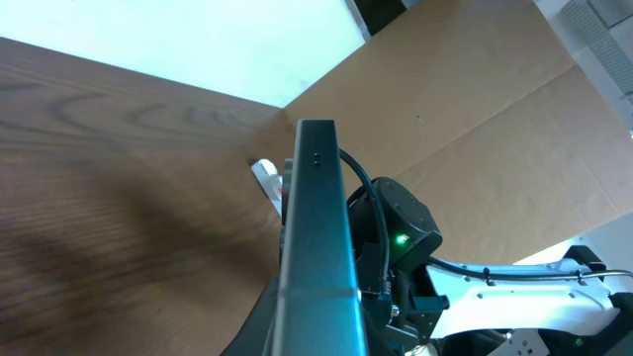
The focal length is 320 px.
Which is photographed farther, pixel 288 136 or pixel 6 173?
pixel 288 136

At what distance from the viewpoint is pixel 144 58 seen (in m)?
0.56

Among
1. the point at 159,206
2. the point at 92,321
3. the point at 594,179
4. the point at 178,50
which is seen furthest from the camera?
the point at 594,179

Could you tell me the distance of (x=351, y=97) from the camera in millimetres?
1053

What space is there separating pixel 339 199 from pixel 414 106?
3.192 feet

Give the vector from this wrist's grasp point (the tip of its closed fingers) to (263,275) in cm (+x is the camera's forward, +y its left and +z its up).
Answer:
(45.5, 9.4, -13.2)

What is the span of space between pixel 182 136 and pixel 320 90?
0.62 m

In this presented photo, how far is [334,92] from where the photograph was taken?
1072mm

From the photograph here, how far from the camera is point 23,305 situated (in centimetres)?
26.1

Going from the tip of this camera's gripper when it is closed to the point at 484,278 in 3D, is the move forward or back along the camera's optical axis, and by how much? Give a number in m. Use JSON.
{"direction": "forward", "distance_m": 0.218}

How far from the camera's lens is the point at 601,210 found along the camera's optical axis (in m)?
0.86

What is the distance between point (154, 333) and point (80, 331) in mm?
72

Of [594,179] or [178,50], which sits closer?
[178,50]

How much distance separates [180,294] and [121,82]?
359mm

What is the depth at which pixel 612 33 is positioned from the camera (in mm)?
2543

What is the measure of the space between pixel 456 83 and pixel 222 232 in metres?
0.80

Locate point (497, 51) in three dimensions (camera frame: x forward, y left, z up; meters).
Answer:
(0.905, -0.505, 0.360)

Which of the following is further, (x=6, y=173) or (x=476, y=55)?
(x=476, y=55)

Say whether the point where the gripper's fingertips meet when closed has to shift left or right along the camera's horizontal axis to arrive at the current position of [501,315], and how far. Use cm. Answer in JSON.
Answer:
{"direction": "right", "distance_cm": 17.5}

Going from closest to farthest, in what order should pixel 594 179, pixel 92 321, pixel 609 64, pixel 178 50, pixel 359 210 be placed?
1. pixel 359 210
2. pixel 92 321
3. pixel 178 50
4. pixel 594 179
5. pixel 609 64

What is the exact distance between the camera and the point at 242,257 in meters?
0.53

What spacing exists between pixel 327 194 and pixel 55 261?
33.3 cm

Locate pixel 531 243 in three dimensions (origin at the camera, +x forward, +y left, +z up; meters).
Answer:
(0.919, -0.613, -0.188)

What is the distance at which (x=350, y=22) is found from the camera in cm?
88.3

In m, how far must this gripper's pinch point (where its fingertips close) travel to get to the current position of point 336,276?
0.03

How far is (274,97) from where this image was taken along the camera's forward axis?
1.04 m

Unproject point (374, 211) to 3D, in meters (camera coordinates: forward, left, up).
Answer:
(0.237, -0.041, -0.024)
